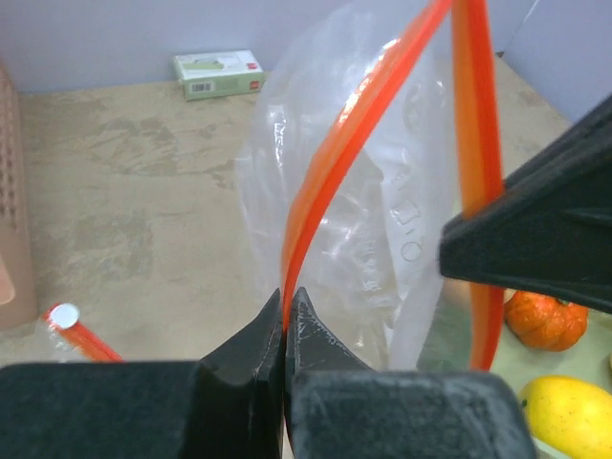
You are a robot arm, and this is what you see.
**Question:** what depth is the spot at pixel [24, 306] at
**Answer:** approximately 30.0cm

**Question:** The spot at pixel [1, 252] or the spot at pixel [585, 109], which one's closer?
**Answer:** the spot at pixel [1, 252]

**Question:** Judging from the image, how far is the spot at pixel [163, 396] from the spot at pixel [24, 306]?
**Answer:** approximately 35.2cm

